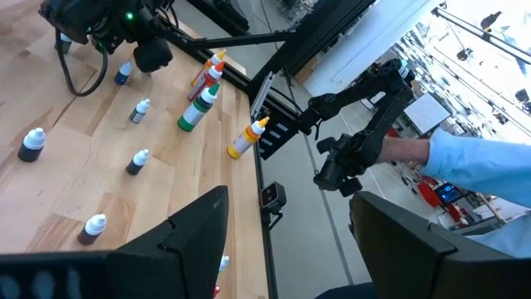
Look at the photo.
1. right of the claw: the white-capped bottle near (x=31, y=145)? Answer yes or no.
No
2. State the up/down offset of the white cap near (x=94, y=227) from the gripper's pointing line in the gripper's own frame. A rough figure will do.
Down by 11cm
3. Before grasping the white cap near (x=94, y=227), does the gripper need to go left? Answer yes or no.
Yes
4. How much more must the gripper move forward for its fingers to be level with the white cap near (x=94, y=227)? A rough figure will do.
14cm
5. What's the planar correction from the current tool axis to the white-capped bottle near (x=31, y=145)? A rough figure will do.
Left by 27cm; down by 4cm
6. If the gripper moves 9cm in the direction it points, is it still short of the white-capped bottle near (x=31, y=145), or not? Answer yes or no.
Yes
